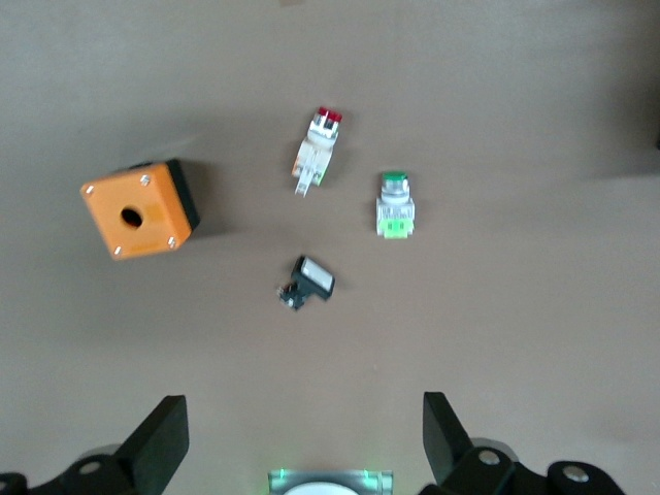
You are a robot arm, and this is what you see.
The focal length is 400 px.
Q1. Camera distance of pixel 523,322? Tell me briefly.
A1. Looks like 49.0 centimetres.

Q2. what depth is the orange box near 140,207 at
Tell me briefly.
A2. About 37.4 centimetres.

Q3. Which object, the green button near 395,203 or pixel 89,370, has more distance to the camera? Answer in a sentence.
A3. The more distant is pixel 89,370.

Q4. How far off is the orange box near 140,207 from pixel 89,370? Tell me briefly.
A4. 31.2 centimetres or so.

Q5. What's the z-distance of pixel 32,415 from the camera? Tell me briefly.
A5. Maybe 59.0 centimetres.

